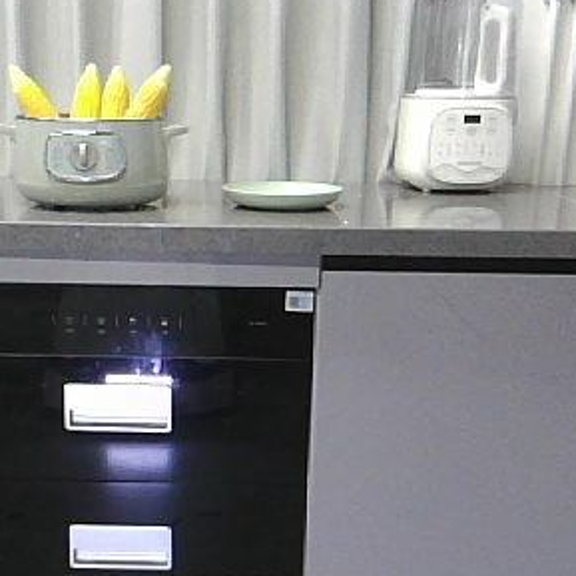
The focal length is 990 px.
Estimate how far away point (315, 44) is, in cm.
192.4
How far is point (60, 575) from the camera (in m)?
1.601
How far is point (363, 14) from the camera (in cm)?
188.7
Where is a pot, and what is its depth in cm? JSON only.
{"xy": [68, 162], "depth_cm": 146.3}
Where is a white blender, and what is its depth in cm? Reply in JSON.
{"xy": [453, 138], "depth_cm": 175.4}
